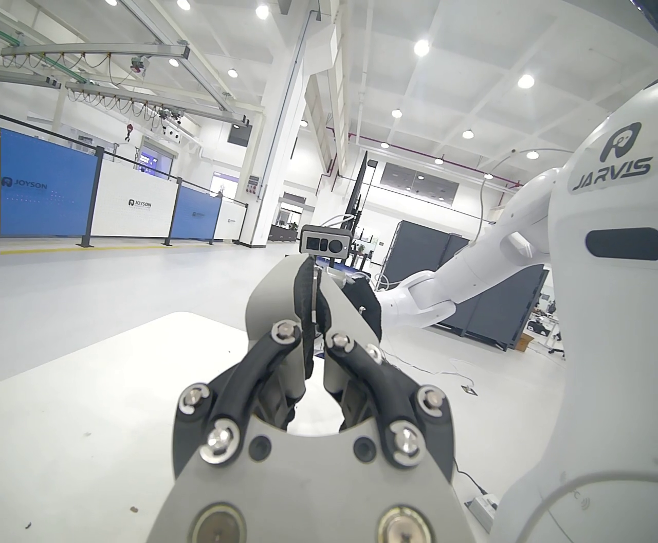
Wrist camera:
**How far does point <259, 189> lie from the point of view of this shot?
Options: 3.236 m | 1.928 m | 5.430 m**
5.430 m

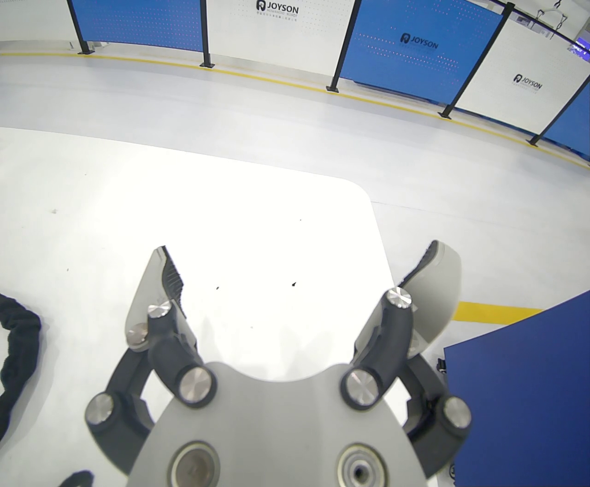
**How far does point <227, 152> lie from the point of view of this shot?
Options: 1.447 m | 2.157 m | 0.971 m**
1.447 m

